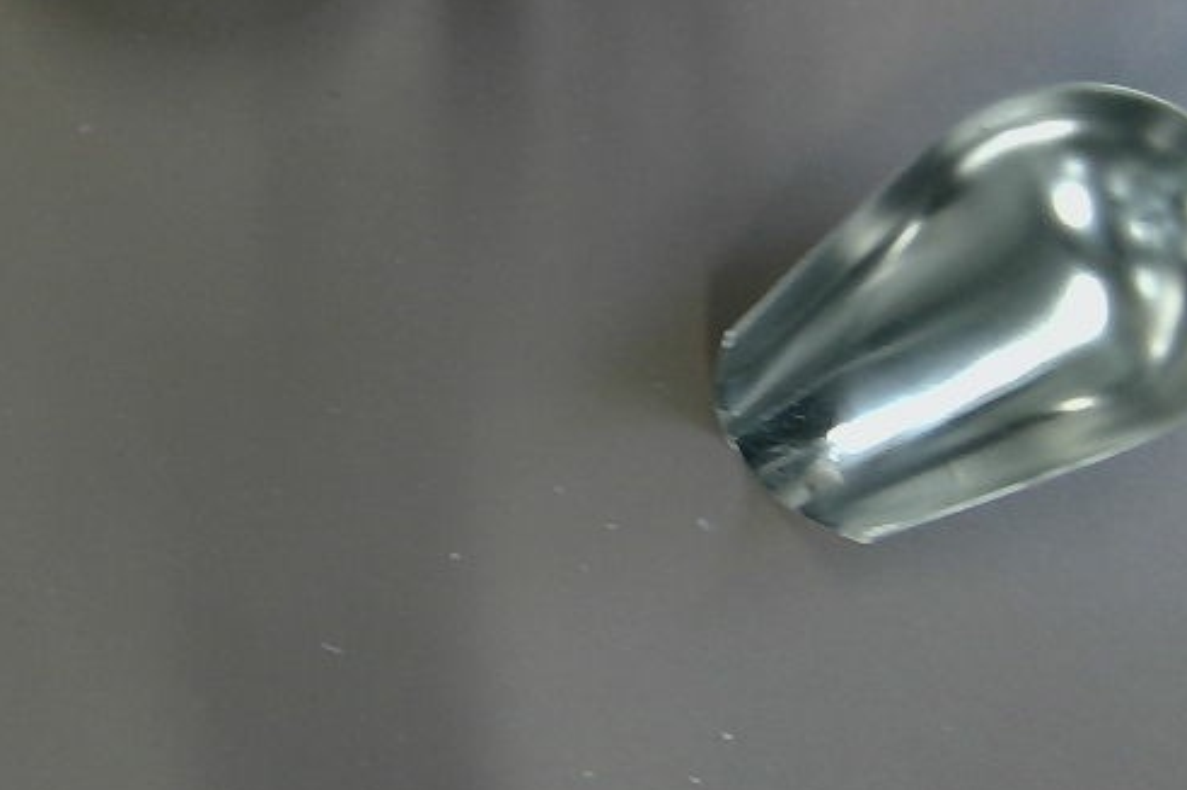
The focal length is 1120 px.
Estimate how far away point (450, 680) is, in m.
0.336
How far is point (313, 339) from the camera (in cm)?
34.1
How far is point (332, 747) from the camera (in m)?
0.337
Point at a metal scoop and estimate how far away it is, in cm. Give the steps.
Pixel: (1031, 308)
Edges: (947, 135), (1070, 466)
Apparent size = sqrt((1070 - 947)**2 + (466 - 135)**2) = 353 px
Actual size ~ 9.9 cm
Depth = focal length * actual size / apparent size = 1120 * 9.9 / 353 = 31.4 cm
